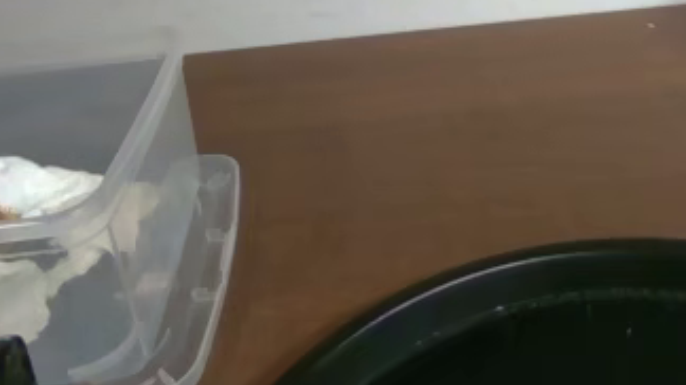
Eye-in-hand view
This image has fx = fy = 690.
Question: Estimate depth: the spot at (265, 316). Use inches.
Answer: 13.9 in.

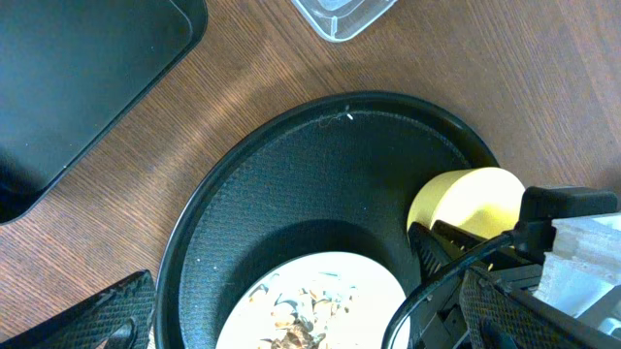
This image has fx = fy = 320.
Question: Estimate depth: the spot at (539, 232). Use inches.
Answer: 6.5 in.

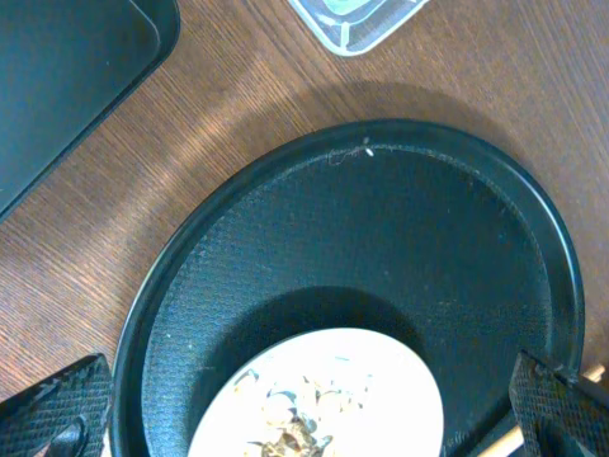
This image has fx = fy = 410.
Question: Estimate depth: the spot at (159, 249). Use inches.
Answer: 9.8 in.

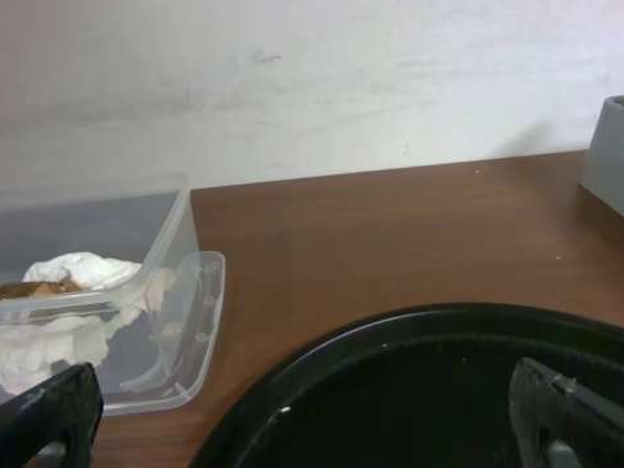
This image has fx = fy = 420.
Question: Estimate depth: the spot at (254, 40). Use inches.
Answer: 21.1 in.

